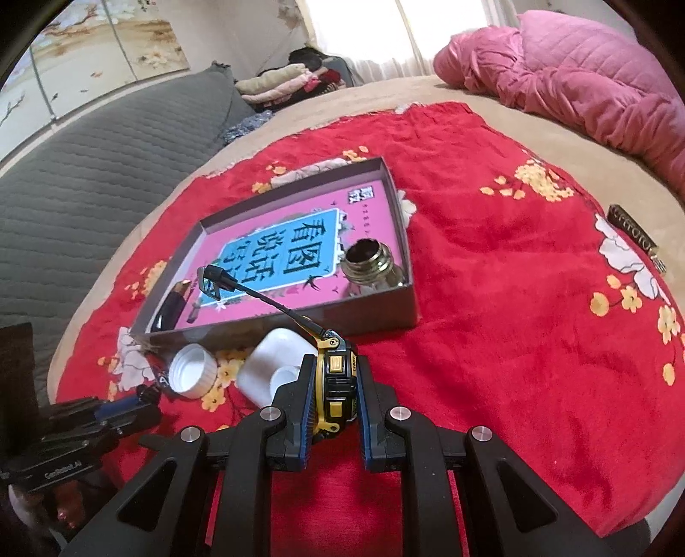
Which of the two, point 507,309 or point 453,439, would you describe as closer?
point 453,439

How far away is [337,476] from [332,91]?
2099 mm

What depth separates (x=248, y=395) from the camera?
0.537 ft

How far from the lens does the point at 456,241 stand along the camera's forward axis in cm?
21.3

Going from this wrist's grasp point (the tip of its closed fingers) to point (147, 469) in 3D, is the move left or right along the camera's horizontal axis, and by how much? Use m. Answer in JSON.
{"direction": "left", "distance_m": 0.053}

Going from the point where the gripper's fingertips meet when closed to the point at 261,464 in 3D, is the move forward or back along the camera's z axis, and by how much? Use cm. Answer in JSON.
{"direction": "back", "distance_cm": 7.3}

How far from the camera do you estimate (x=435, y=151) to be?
336mm

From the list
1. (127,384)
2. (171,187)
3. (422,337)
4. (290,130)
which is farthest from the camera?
(171,187)

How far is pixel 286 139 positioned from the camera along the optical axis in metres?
0.62

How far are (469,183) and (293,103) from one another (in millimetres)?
1787

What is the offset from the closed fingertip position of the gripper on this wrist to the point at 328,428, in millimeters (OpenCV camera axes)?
(-5, 21, -27)

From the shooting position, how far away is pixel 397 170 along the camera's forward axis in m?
0.33

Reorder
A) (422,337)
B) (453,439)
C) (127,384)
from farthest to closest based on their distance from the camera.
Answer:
(127,384) → (422,337) → (453,439)

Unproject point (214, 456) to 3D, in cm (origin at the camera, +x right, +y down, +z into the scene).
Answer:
(-3.6, 4.8, 6.1)

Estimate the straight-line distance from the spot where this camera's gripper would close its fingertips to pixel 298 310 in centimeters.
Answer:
5.3

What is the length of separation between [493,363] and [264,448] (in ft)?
0.43

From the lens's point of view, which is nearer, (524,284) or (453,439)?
(453,439)

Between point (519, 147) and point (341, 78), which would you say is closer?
point (519, 147)

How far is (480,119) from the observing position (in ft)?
1.33

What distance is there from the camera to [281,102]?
1.49m

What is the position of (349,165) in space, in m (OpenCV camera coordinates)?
(0.015, -0.164, 0.311)

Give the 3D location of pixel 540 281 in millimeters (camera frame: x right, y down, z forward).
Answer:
(150, -9, 154)

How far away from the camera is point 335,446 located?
13.6 centimetres

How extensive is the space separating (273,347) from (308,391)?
0.08 m

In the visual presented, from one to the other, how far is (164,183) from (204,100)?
0.70m

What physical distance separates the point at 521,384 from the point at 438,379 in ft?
0.17

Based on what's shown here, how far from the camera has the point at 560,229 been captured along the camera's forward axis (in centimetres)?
17.5
